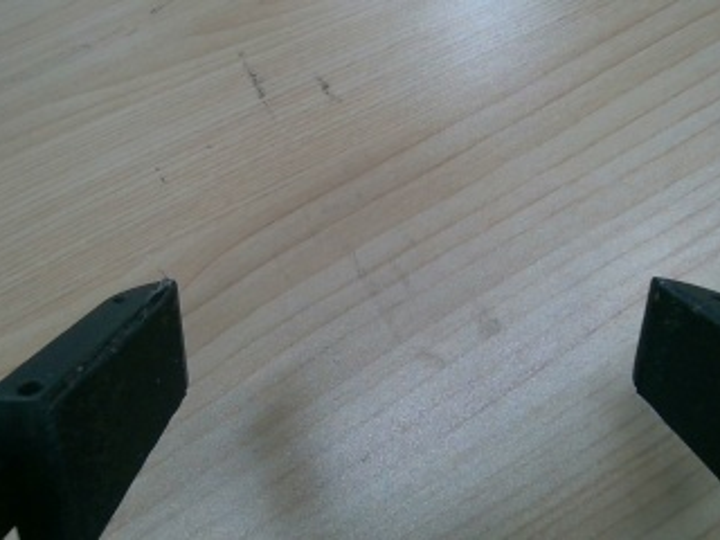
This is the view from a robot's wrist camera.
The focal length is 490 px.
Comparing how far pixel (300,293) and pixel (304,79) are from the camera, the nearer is pixel (300,293).
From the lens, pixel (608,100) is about 15.1 cm away.
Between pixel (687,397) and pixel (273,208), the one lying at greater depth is pixel (273,208).
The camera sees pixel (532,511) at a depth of 10.4 cm.
